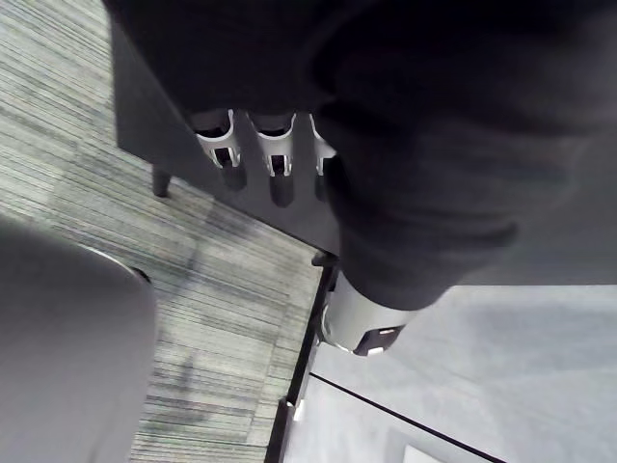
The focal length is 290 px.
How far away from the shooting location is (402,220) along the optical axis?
7.3cm

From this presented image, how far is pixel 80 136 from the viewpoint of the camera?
1.554ft

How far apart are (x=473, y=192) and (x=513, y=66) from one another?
2.4 centimetres

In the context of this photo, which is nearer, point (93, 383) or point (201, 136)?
point (93, 383)

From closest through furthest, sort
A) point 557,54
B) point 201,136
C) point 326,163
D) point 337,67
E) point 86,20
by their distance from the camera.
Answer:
point 557,54, point 337,67, point 326,163, point 201,136, point 86,20

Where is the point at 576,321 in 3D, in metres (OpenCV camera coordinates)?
(0.301, 0.093, 0.338)

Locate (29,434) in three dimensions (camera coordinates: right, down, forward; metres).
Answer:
(-0.089, 0.060, 0.089)

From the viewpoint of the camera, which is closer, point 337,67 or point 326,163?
point 337,67

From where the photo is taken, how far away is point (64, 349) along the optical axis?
0.098 metres

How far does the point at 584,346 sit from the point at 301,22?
1.409ft

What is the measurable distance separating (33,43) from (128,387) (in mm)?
609

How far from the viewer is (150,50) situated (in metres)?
0.071

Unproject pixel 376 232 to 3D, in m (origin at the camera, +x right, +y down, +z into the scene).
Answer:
(0.016, -0.002, 0.079)

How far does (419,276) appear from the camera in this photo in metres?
0.088

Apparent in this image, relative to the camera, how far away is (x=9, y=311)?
0.291 feet

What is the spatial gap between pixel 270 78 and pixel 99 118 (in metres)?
0.564

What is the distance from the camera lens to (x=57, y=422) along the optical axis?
95mm

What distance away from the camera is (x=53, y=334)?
96mm

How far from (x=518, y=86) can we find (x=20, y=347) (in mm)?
143

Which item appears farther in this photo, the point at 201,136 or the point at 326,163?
the point at 201,136

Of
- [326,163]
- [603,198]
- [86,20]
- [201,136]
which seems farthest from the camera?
[86,20]

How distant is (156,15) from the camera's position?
6.3cm
